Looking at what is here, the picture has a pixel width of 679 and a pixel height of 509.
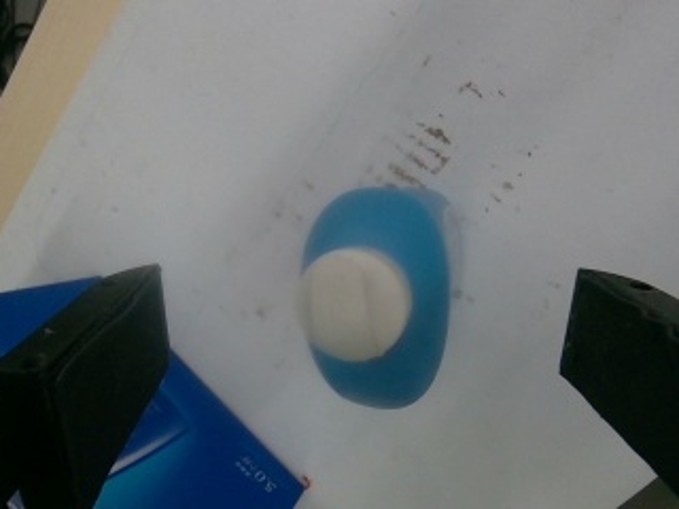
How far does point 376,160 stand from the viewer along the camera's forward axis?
316 millimetres

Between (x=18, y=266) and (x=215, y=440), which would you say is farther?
(x=18, y=266)

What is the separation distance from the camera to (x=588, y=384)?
92 millimetres

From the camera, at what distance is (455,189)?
0.998ft

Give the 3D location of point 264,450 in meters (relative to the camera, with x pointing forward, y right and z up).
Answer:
(0.353, -0.059, -0.152)

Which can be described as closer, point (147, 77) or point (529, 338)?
point (529, 338)

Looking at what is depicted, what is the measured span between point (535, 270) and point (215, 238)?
0.229 metres

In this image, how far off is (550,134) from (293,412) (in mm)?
262

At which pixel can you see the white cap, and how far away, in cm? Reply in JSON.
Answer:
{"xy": [355, 304], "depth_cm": 12.4}

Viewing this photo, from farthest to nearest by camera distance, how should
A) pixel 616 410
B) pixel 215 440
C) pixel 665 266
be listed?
pixel 215 440 → pixel 665 266 → pixel 616 410

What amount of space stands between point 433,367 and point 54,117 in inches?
15.76

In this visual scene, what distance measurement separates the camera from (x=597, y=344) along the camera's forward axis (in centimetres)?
8.9

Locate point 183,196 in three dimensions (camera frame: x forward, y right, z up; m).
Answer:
(0.359, -0.124, 0.046)

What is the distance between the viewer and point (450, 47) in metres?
0.296

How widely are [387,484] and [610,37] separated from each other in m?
0.325

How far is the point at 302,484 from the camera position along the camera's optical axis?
0.353m

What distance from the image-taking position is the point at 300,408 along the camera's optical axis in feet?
1.145

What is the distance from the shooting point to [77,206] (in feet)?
1.275
